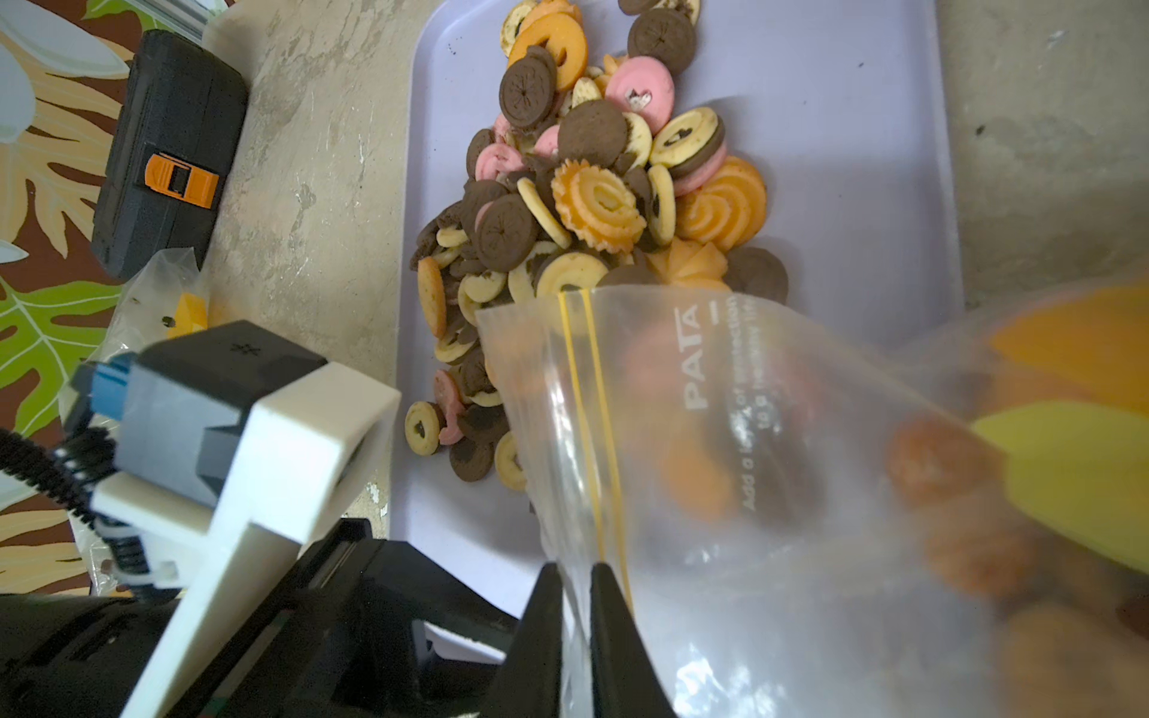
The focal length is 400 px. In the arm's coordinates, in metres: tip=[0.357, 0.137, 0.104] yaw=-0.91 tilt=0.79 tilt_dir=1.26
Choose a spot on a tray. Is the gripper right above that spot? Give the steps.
Tray: pixel (820, 76)
Going straight down, the gripper lands at: (678, 516)
Error right in the picture ≈ 0.065 m
Error up in the picture ≈ 0.165 m
Picture right, in the arm's axes = (cos(yaw), sin(yaw)) = (cos(-0.91), sin(-0.91)) = (0.614, -0.790)
Picture up, in the arm's axes = (-sin(yaw), cos(yaw)) = (0.790, 0.614)
Move = error right × picture right + error up × picture up = 0.065 × (0.614, -0.790) + 0.165 × (0.790, 0.614) = (0.170, 0.050) m
New position = tip + move = (0.357, 0.137) + (0.170, 0.050) = (0.527, 0.187) m
Distance to move = √(0.170² + 0.050²) = 0.177 m
Lined up (within 0.02 m)? 0.177 ≥ 0.02, so no
